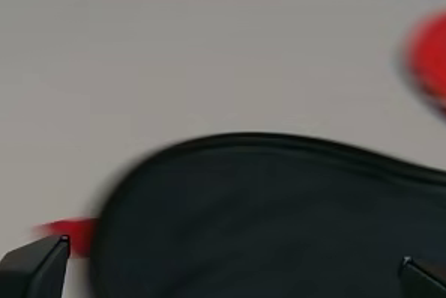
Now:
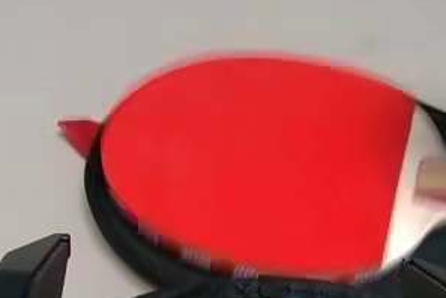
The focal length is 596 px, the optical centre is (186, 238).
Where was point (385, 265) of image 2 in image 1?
out of view
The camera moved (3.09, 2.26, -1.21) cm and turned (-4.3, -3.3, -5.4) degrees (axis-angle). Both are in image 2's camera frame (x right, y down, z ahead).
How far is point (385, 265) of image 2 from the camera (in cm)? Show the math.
Same point in image 1: out of view, so can't triangulate
Depth by eye ~ 24.3 cm
